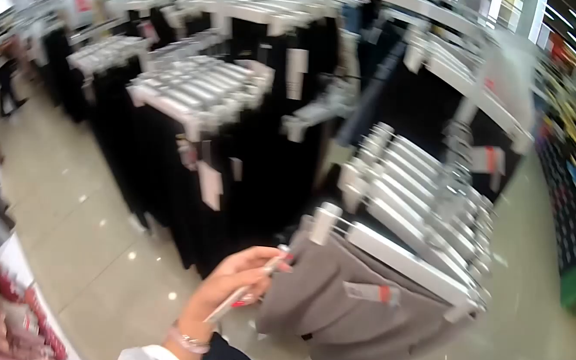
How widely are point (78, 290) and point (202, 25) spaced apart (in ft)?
5.132

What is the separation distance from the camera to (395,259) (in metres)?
0.326

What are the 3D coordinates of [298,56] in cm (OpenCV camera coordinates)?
(3.1, -29.1, 58.1)

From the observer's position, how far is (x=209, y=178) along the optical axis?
513 millimetres

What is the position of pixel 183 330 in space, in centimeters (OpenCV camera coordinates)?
(-13.7, 21.1, 30.4)

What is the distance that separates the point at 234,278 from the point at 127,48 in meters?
0.823

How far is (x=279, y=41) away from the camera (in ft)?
1.735

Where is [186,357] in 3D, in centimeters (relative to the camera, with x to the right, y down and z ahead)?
(-13.0, 24.8, 28.6)

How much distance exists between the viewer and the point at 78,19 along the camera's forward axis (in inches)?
49.02

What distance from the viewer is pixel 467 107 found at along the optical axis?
0.366 meters

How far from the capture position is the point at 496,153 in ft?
1.181

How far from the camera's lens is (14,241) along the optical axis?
3.287 ft

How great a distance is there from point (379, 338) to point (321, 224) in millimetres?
301

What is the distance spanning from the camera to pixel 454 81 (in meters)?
0.382

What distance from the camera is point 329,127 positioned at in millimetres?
995
